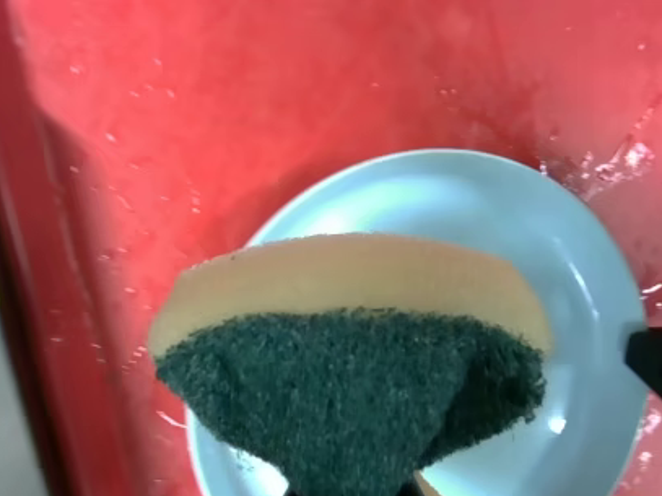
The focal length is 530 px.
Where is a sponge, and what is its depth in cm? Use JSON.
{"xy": [340, 358], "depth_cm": 6.7}
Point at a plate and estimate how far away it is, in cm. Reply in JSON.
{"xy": [527, 485], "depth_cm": 23.6}
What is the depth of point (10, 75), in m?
0.166
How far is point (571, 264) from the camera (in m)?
0.217
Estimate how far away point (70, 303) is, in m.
0.181
